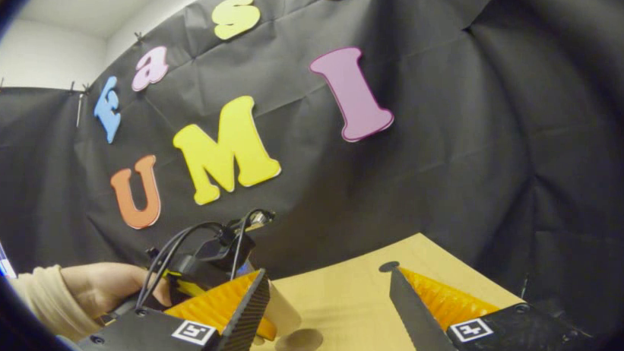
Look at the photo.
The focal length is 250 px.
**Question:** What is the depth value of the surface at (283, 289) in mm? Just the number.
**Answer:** 652

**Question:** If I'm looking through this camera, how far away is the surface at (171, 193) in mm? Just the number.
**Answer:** 830

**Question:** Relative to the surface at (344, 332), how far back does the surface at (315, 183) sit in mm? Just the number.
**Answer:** 349

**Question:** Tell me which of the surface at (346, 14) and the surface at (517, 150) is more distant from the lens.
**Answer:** surface at (346, 14)

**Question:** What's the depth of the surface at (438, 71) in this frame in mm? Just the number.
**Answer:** 560

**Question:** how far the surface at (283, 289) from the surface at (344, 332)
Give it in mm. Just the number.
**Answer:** 335

